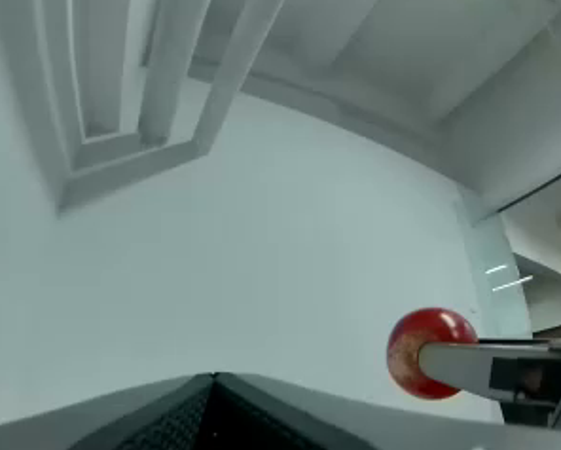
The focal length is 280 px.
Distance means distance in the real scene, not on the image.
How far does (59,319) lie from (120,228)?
369 mm

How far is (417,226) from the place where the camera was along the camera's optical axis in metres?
1.72

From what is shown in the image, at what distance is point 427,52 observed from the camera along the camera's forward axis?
2350 mm

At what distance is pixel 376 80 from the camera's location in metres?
2.63

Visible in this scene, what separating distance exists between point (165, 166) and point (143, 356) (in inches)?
29.14

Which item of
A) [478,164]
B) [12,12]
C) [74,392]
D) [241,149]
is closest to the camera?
[12,12]

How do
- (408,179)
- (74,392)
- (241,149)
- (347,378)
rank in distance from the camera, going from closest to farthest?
(74,392)
(347,378)
(241,149)
(408,179)

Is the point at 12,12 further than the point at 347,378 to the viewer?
No

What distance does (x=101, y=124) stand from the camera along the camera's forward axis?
100.9cm

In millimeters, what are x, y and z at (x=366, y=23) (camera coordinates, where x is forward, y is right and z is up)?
(2127, 764, 1644)

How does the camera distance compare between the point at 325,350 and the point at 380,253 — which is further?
the point at 380,253

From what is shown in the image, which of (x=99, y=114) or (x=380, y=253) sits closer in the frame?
(x=99, y=114)

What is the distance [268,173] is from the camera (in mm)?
1344

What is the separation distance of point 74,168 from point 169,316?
2.222ft

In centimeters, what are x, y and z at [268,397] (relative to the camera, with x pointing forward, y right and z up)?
(8.7, -0.2, -5.7)

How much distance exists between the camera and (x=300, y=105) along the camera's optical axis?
6.844 feet

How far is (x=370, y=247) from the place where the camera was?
1.42m

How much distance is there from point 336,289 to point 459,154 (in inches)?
97.76

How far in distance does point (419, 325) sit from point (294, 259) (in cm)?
95.7

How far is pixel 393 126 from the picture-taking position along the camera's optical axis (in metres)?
2.69

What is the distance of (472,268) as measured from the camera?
6.063ft

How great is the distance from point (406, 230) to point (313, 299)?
830 mm

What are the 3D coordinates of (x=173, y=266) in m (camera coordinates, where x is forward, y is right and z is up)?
(0.919, -0.362, -0.143)
